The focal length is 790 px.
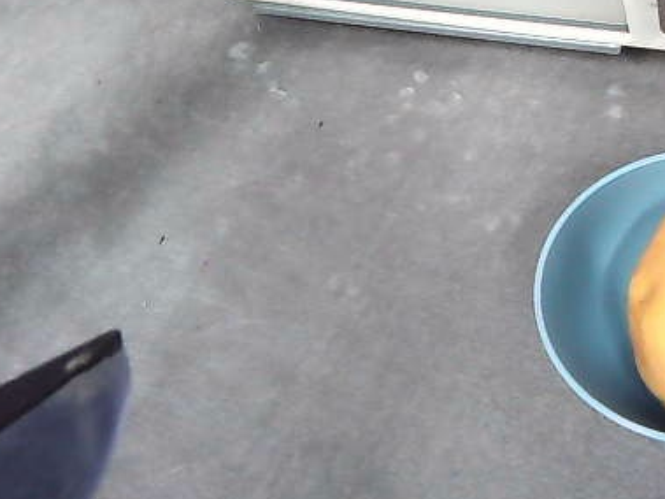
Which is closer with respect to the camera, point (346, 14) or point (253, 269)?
point (253, 269)

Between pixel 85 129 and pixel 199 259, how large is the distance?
0.18 meters

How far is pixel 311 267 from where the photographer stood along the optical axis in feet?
1.46

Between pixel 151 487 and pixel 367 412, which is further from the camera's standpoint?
pixel 151 487

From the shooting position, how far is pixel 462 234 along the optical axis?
41.1cm

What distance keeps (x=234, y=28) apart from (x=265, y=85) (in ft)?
0.24

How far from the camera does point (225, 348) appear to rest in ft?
1.46

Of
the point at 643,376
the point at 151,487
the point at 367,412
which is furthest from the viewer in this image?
the point at 151,487

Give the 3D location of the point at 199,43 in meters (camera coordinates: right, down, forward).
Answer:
(-0.099, -0.154, 0.595)

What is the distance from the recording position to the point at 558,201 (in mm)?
394

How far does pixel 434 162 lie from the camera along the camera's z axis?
441 millimetres

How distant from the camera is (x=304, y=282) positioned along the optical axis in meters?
0.44

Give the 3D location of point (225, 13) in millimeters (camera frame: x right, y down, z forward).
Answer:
(-81, -179, 598)

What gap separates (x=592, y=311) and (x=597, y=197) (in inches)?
1.99

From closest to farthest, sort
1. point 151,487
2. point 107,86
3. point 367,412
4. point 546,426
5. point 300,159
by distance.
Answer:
point 546,426 < point 367,412 < point 151,487 < point 300,159 < point 107,86

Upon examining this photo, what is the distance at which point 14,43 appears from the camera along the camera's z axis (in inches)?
27.96

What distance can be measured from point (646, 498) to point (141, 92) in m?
0.44

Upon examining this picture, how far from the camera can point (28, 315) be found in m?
0.53

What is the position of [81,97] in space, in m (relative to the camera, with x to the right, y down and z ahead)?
(-0.192, -0.118, 0.626)

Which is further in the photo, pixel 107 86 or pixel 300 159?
pixel 107 86

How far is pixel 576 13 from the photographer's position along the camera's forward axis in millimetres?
387

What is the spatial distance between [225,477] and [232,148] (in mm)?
212
